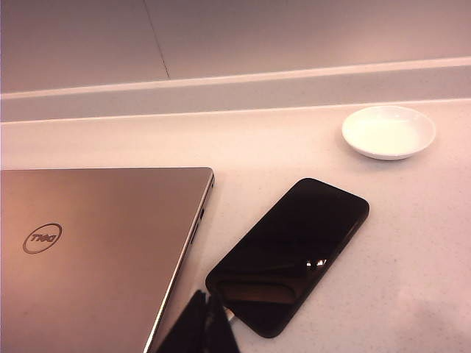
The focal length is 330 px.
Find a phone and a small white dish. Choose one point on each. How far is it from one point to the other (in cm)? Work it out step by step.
Phone: pixel (266, 277), depth ≈ 29.1 cm
Small white dish: pixel (390, 132), depth ≈ 41.5 cm
Difference across the image ≈ 21.6 cm
Depth difference = 41.5 - 29.1 = 12.4 cm
Distance = √(difference across the image² + depth difference²) = √(21.6² + 12.4²) = 24.9 cm
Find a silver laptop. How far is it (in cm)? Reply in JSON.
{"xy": [97, 239], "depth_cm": 34.2}
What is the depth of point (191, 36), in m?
0.483
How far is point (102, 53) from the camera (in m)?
0.526
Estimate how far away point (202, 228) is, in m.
0.358
